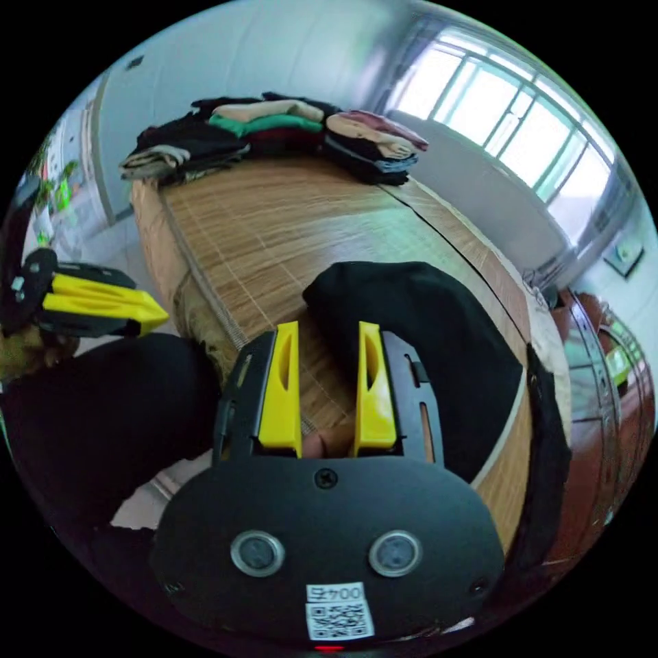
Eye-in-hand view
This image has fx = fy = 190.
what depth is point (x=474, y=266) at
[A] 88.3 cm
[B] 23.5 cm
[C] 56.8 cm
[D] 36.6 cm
[C]
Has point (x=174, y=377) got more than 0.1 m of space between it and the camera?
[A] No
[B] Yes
[B]
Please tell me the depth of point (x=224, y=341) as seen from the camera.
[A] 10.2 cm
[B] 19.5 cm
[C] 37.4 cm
[B]
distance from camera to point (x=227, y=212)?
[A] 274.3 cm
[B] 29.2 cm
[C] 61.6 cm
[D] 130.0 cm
[B]
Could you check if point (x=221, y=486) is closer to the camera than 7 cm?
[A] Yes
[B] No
[A]
